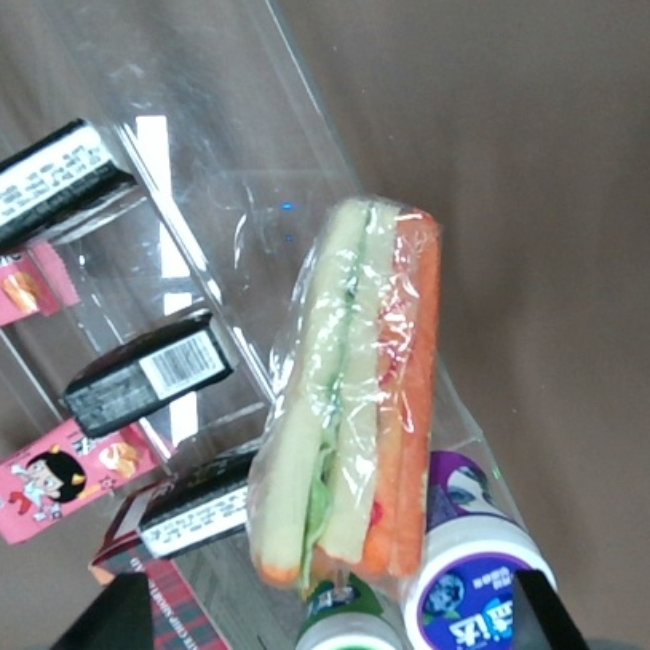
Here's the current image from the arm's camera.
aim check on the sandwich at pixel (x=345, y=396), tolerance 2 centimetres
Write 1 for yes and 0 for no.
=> 0
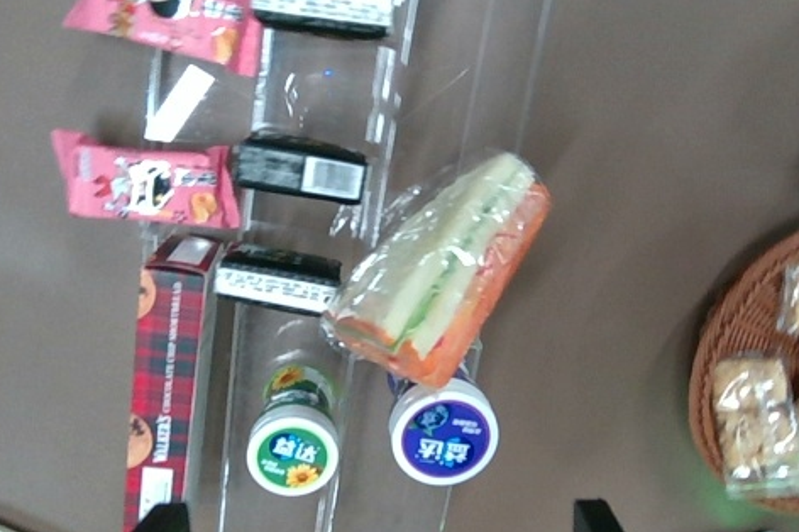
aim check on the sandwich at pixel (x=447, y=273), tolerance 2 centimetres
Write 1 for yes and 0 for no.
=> 0
